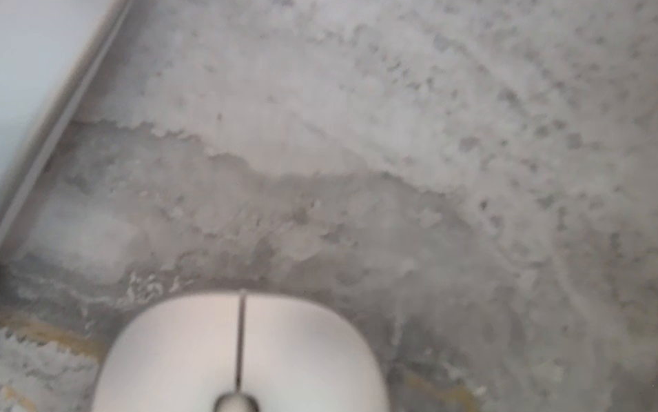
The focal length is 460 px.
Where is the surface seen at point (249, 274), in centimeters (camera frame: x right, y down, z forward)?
(-1.6, 1.3, 9.4)

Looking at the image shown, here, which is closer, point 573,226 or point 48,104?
point 48,104

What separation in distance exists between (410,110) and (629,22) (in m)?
0.040

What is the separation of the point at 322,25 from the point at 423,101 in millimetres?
24

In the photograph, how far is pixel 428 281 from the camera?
10.0cm

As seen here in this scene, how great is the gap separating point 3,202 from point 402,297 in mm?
77

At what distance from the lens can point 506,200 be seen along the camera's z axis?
0.103 meters

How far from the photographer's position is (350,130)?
3.89 inches

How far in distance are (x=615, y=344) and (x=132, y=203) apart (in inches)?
3.88

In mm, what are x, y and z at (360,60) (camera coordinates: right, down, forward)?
(4, -26, 100)

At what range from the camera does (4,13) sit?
68 millimetres

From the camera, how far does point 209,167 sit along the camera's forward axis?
94 mm

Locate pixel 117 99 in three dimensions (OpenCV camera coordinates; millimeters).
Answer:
(-43, -21, 91)

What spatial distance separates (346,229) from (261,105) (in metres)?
0.029

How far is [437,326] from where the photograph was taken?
0.100 metres

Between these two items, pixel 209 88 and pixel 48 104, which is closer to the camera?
pixel 48 104

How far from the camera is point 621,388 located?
0.105 meters

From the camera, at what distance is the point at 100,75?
9.1 cm

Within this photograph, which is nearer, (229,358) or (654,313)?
(229,358)

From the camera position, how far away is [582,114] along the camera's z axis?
0.348 feet

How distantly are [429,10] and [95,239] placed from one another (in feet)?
0.255
